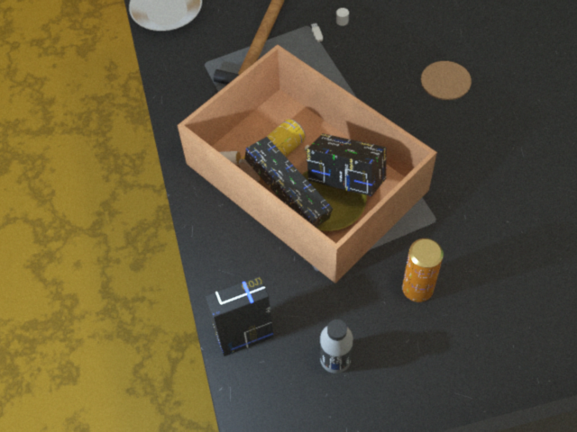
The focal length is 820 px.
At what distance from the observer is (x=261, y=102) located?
1631mm

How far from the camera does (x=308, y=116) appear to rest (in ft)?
5.302

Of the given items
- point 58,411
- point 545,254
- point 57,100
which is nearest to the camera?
point 545,254

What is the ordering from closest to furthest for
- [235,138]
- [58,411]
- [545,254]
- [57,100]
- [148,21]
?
[545,254], [235,138], [148,21], [58,411], [57,100]

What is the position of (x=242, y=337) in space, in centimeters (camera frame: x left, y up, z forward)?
(7.4, -19.7, 132.7)

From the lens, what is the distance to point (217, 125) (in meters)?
1.556

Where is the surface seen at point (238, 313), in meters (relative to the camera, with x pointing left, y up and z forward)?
(0.076, -0.149, 1.250)

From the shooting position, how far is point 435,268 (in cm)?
130.4

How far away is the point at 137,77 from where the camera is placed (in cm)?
275.5

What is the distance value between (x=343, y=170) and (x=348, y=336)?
12.27 inches

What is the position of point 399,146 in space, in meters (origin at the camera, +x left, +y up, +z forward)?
(-0.200, 0.125, 1.475)

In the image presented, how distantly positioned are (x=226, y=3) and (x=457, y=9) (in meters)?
0.499

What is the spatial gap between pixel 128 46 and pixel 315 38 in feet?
4.231

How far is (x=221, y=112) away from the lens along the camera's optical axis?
153.9 centimetres

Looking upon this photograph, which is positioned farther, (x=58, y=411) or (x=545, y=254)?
(x=58, y=411)

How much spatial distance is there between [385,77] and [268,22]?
0.906ft

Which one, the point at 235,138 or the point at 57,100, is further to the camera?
the point at 57,100

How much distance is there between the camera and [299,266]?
1446 millimetres

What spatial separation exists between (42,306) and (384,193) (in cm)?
122.5

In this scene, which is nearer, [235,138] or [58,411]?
[235,138]

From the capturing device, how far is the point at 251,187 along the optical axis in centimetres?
141.2

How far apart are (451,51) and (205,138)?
1.807 ft

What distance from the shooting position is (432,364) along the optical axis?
4.410 feet
